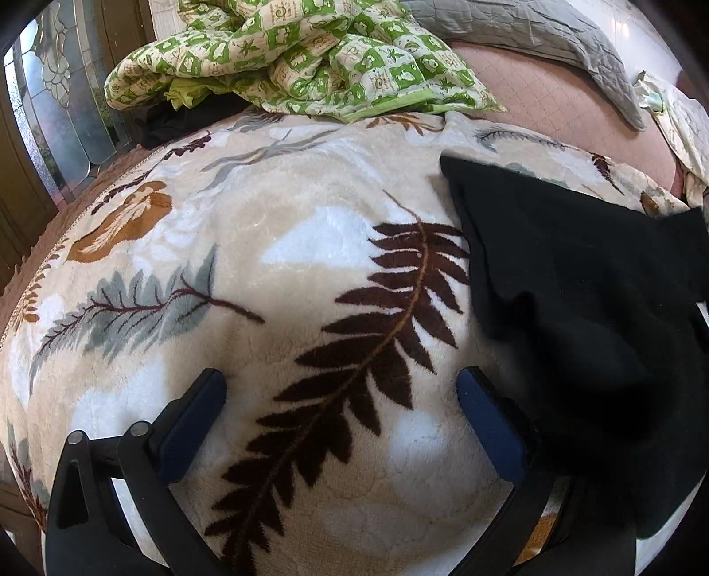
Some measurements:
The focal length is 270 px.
3D dist the point at column 440, row 285 to the point at column 372, row 386 ... 64 mm.
farther from camera (the point at column 291, row 200 vs the point at column 326, row 470) ... The point at column 291, row 200.
camera range to the point at column 440, row 285 ... 133 mm.
measured depth of the point at column 266, row 194 ... 132 mm.
the point at column 126, row 411 z-depth ... 90 mm.
depth to the point at column 516, row 122 ... 347 mm.
the point at column 372, row 386 depth value ... 101 mm.
est. distance the point at column 516, row 122 to the point at column 291, row 200 ... 480 mm.
